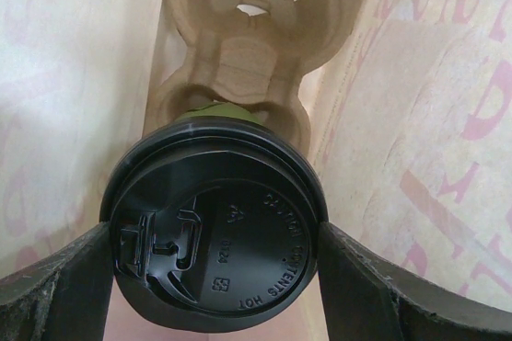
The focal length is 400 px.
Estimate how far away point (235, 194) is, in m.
0.137
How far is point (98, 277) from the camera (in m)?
0.119
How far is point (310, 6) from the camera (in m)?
0.219
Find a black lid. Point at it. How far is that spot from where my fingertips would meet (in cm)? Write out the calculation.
Where the fingertips would meet: at (218, 231), depth ≈ 14.9 cm
Black lid: at (213, 206), depth ≈ 13.8 cm
Forward = object depth - fingertip depth = 13.8 - 14.9 = -1.1 cm
Right of the fingertips ≈ -0.1 cm
Down from the fingertips ≈ -1.0 cm
Straight-line distance = √(forward² + right² + down²) = √((-1.1)² + (-0.1)² + (-1.0)²) = 1.5 cm
